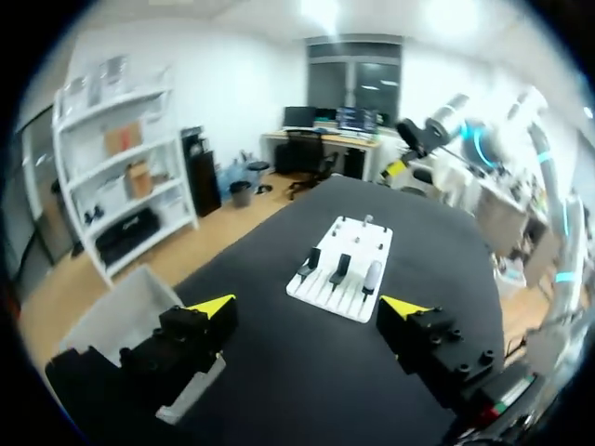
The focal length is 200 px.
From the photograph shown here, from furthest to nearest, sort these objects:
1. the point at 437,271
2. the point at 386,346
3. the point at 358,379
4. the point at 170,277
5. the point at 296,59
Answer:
the point at 296,59
the point at 170,277
the point at 437,271
the point at 386,346
the point at 358,379

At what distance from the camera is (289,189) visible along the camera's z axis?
267.2 centimetres

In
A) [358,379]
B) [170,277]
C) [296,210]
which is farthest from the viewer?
[170,277]

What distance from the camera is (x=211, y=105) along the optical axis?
1.84 meters

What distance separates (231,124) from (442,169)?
2.43 m

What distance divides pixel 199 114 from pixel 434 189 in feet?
9.56

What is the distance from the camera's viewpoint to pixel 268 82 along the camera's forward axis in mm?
2361

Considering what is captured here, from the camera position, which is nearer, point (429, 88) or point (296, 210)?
point (296, 210)

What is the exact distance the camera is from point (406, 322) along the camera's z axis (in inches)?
2.86

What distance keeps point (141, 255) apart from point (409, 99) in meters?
3.80

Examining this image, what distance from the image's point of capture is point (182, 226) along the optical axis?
1.87 m

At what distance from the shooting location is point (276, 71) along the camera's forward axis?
7.785 ft

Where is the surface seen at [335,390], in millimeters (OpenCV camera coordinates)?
(38, 215, 189)

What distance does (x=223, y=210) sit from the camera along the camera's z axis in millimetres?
2168

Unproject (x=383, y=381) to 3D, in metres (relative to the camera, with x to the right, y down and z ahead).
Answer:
(0.107, 0.214, 0.192)

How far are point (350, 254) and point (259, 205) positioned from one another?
6.488 ft

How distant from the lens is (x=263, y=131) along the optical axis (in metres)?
2.70

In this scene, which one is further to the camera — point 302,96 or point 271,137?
point 302,96

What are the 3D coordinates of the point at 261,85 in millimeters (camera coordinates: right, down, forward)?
(-664, -2117, 2295)

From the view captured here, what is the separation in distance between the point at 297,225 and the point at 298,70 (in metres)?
3.55

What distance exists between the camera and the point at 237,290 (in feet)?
1.11

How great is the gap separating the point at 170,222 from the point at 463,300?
2.12 metres

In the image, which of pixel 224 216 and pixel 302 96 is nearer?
pixel 224 216
